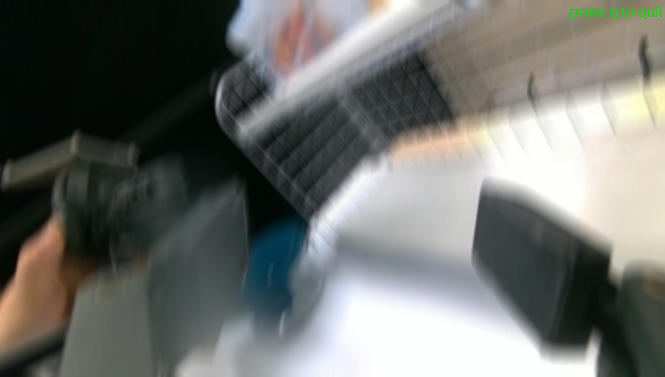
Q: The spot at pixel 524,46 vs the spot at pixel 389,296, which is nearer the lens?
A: spot at pixel 389,296
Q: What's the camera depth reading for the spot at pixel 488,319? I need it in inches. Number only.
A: 9.3
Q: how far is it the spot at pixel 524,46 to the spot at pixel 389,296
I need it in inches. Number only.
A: 55.2
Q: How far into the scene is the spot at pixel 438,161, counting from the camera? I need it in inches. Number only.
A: 16.7
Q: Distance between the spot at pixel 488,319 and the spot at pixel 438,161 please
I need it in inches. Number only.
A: 9.0
